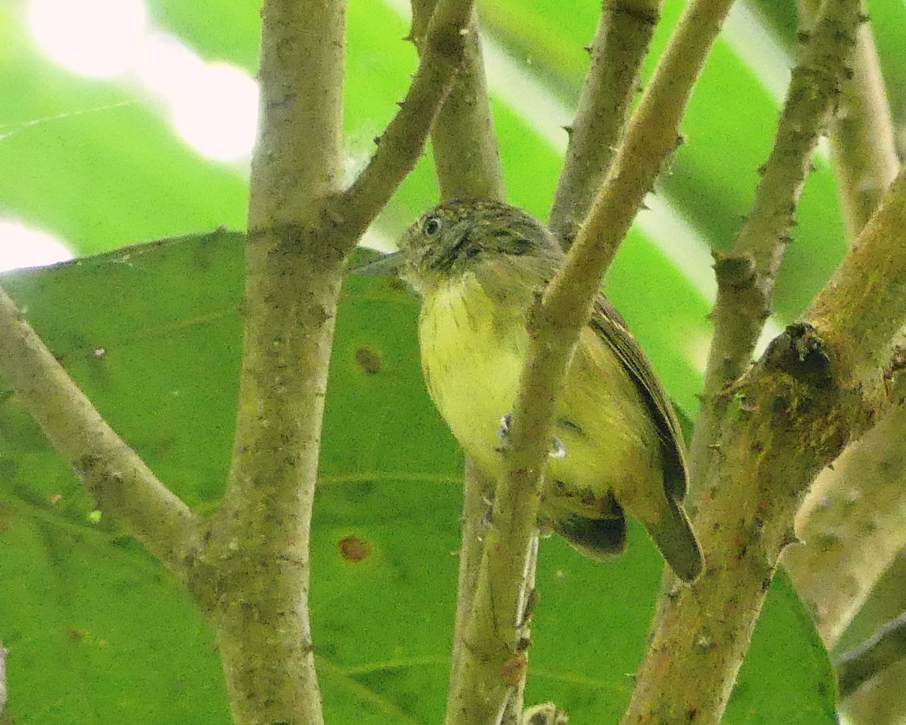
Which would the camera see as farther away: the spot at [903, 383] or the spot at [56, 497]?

The spot at [56, 497].

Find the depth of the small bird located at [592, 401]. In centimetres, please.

Approx. 37.6 centimeters.

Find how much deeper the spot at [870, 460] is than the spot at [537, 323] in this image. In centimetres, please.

Approx. 15.5 centimeters.

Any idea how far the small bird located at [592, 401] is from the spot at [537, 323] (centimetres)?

Approx. 10.8 centimeters.

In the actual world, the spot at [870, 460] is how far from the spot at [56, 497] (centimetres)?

Approx. 18.9 centimeters.

